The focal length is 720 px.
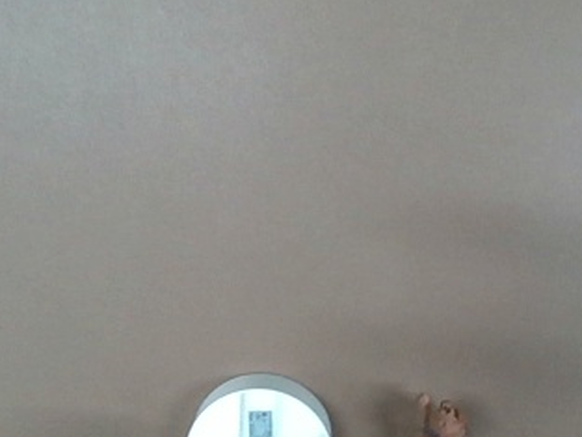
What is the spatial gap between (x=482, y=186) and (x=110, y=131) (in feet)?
0.959

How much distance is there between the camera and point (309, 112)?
56.6cm

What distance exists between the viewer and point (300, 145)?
57.0cm

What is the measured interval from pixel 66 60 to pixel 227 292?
213mm

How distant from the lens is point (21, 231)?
58.5cm

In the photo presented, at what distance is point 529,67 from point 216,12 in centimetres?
24.1

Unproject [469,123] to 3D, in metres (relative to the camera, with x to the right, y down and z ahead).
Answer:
(0.140, -0.073, 0.563)

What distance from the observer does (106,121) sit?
57.2 centimetres

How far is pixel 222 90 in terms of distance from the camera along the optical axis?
0.567m

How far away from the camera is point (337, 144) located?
1.866 ft

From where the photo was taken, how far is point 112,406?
60.0cm

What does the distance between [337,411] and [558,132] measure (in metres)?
0.289

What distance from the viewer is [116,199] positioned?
580 millimetres

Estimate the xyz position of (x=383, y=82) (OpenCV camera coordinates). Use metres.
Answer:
(0.072, -0.103, 0.562)

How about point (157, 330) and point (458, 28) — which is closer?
point (458, 28)

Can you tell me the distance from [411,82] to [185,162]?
18.6 cm

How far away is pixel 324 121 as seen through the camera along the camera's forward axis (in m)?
0.567

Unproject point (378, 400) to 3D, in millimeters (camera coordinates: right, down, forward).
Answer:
(74, 154, 593)

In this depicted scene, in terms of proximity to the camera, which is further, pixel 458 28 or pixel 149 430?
pixel 149 430

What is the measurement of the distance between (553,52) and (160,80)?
0.300 m
